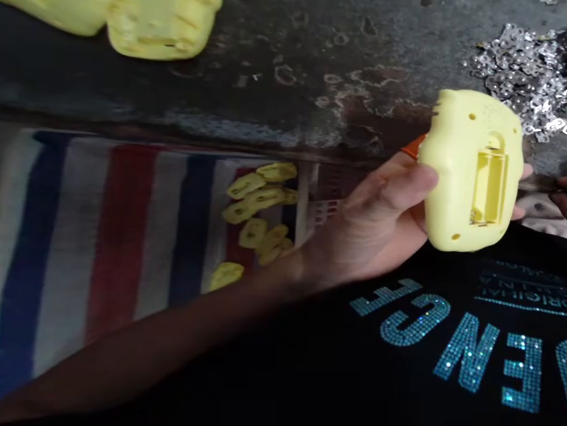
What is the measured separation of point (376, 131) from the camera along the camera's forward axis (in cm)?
22.5

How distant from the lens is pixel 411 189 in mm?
125

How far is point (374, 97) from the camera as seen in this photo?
8.84 inches

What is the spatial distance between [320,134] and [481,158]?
0.14 metres

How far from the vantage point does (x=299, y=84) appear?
0.830ft

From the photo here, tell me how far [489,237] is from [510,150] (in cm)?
6.8

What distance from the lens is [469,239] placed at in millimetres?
132

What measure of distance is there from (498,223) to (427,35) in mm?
213

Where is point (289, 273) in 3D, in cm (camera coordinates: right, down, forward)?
(0.3, 4.7, 20.9)

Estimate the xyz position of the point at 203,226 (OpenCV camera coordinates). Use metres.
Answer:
(-0.196, 0.042, 1.149)

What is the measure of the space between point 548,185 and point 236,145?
0.25 m

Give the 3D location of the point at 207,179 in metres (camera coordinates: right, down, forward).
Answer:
(-0.194, -0.135, 1.123)

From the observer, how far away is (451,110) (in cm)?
11.9

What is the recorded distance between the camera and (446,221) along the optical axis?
0.13m

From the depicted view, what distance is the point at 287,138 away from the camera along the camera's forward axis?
261mm

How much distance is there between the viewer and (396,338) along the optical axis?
141 mm
